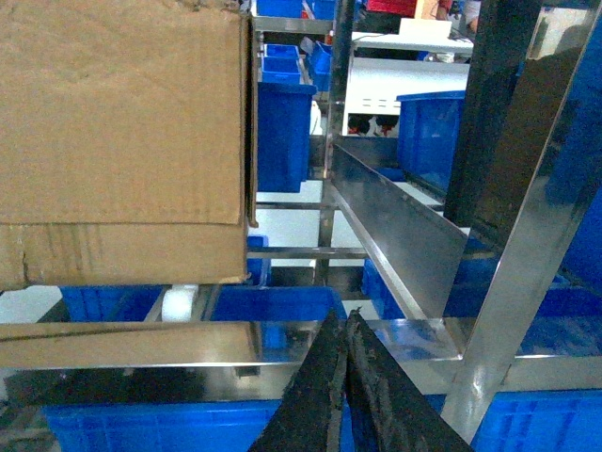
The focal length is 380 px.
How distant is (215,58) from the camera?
23.6 centimetres

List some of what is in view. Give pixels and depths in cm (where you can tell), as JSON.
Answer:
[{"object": "box", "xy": [123, 141], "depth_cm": 24.4}, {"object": "slanted side panel", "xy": [396, 236]}]

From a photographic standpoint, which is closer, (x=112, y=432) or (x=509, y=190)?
(x=509, y=190)

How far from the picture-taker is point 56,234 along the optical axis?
0.261 m

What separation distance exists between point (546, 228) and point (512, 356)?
9.9 cm

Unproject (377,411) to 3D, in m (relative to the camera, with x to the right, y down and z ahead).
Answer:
(0.012, 0.031, 0.066)

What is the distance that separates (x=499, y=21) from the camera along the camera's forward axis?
16.56 inches

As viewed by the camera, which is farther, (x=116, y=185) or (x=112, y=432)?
(x=112, y=432)

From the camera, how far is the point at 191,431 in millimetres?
481

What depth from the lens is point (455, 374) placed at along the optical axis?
25.7 cm

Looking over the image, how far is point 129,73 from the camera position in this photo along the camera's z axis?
0.232m

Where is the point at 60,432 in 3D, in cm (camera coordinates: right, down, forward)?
(-30.3, 24.4, 45.8)

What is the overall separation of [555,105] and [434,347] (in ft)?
0.539

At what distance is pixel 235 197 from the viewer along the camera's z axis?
0.873 feet

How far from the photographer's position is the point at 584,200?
0.193 m

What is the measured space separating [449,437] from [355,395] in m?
0.023

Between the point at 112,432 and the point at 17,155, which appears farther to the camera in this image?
the point at 112,432

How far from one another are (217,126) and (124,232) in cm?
10.1
